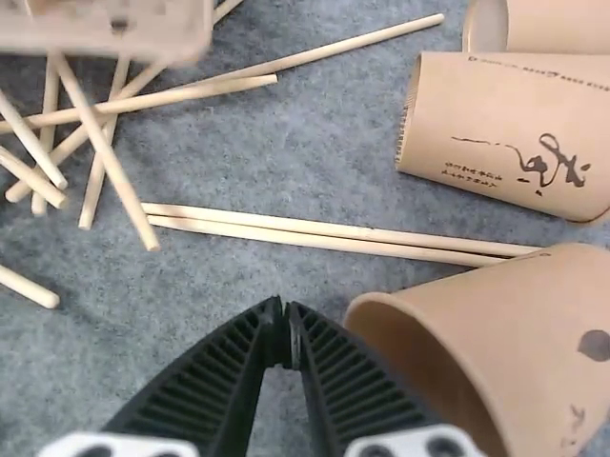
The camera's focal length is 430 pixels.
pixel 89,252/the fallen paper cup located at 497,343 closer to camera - The fallen paper cup located at 497,343.
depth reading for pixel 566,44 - 204 millimetres.
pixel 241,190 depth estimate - 195 millimetres.
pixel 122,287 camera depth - 170 millimetres.
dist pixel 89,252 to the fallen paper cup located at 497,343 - 153 millimetres.
